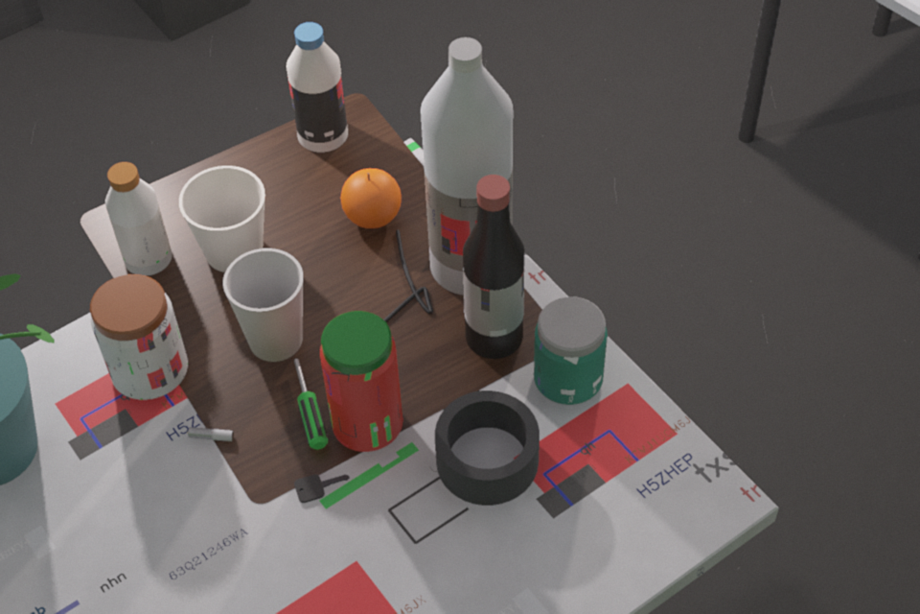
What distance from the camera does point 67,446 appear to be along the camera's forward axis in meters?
1.46

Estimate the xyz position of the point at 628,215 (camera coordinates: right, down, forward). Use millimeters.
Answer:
(282, -153, 2468)

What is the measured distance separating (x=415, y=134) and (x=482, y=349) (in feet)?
3.76

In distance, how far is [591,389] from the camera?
1.46 meters

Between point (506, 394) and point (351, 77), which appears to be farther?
point (351, 77)

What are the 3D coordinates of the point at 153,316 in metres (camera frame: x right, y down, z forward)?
(-0.293, 0.009, 1.412)

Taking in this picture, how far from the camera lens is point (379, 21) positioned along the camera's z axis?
2.77 meters

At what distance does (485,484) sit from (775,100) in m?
1.46

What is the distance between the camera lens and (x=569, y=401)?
1.47 m

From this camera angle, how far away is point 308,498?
141.5cm

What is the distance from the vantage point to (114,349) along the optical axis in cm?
142.0

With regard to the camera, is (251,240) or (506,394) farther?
(251,240)

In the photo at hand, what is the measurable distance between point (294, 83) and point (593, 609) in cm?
66.2

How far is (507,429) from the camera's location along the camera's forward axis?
1455 mm

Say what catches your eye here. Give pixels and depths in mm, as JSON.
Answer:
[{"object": "bottle", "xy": [462, 153], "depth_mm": 1389}]

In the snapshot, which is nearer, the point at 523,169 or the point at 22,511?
the point at 22,511

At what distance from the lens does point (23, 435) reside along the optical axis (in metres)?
1.40

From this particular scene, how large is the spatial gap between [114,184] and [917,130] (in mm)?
1585
